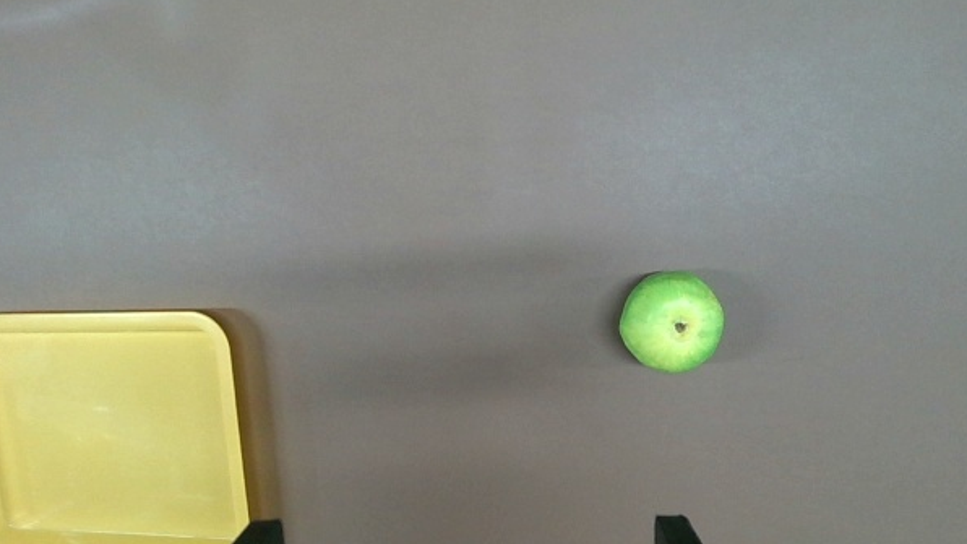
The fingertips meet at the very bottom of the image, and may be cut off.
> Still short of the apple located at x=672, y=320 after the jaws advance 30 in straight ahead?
no
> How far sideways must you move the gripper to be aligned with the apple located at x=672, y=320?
130 mm right
